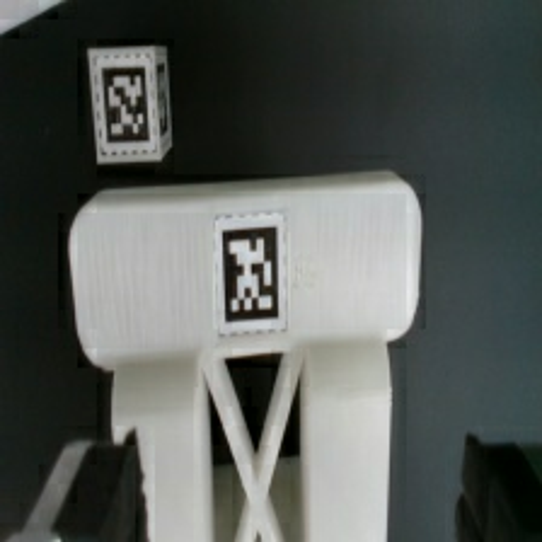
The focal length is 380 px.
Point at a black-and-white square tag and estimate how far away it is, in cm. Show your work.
Location: (250, 250)
Endpoints: (216, 273), (284, 273)
Apparent span = 284 − 216 = 68 px
Real span ≈ 2.5 cm
Distance = focal length × real span ÷ apparent span = 380 × 2.5 ÷ 68 = 14.0 cm
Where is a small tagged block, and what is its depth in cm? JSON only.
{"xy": [129, 85], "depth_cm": 18.2}
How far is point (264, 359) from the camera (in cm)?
24.1
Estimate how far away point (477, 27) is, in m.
0.219
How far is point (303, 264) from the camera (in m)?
0.140
